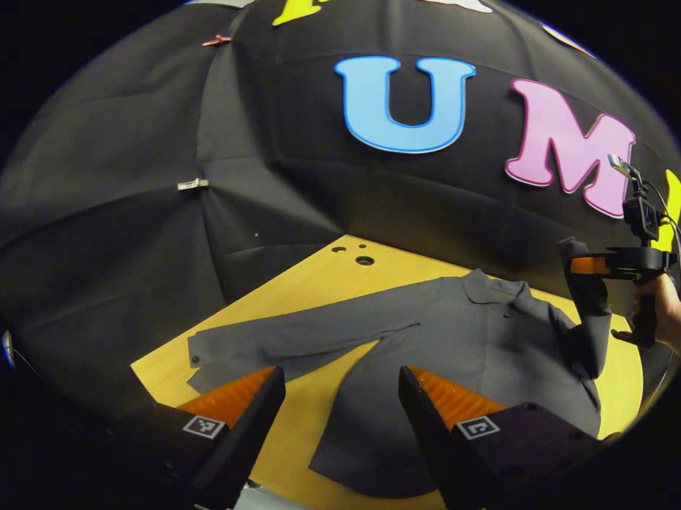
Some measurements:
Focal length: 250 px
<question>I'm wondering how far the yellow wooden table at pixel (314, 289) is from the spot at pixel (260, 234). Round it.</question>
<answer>Approx. 0.37 m</answer>
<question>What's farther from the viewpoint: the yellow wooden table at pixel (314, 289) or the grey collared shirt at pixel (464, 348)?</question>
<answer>The yellow wooden table</answer>
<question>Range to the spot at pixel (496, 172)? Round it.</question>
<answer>Approx. 0.43 m</answer>
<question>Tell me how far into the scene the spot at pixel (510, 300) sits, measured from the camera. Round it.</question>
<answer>Approx. 0.48 m</answer>
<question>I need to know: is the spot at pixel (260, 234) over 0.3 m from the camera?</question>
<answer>Yes</answer>
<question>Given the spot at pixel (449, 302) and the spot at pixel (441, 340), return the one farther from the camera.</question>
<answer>The spot at pixel (449, 302)</answer>
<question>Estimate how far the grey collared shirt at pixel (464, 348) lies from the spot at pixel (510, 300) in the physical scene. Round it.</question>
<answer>Approx. 0.24 m</answer>
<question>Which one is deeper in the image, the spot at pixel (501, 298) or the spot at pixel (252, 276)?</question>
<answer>The spot at pixel (252, 276)</answer>
